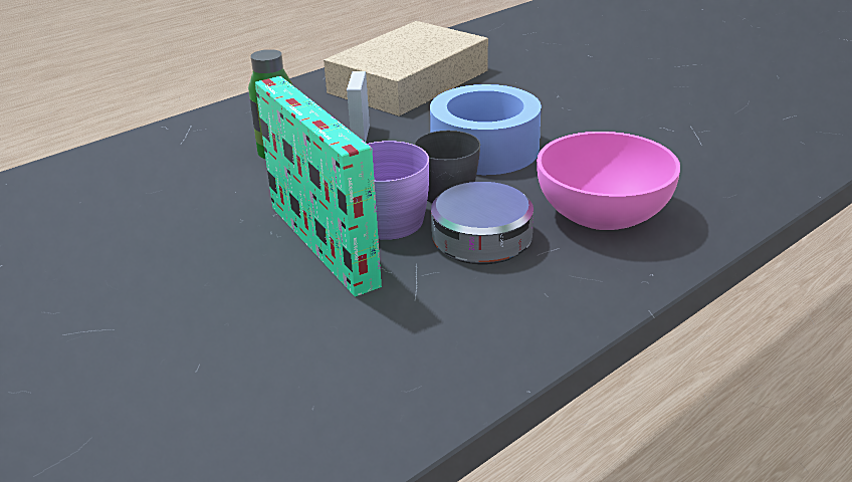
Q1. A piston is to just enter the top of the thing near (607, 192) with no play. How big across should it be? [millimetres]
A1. approximately 113 mm

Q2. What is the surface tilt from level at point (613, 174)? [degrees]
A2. approximately 49°

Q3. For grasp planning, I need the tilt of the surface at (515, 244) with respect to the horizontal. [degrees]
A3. approximately 90°

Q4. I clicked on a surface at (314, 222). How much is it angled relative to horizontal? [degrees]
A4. approximately 90°

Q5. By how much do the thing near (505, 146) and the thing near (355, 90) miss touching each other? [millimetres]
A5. approximately 69 mm

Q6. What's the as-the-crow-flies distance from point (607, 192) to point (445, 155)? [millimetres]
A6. approximately 153 mm

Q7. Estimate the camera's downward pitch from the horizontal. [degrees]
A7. approximately 32°

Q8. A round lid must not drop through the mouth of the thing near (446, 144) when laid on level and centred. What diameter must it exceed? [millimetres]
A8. approximately 58 mm

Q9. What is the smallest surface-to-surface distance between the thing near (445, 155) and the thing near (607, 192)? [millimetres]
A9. approximately 53 mm

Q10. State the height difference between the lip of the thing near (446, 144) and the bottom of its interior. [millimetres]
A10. approximately 47 mm

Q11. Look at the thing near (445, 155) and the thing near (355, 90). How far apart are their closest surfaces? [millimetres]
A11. approximately 103 mm

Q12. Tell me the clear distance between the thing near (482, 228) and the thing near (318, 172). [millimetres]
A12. approximately 63 mm

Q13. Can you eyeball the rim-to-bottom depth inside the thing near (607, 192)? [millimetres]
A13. approximately 48 mm

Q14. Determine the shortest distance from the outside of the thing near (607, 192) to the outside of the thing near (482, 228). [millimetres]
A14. approximately 15 mm

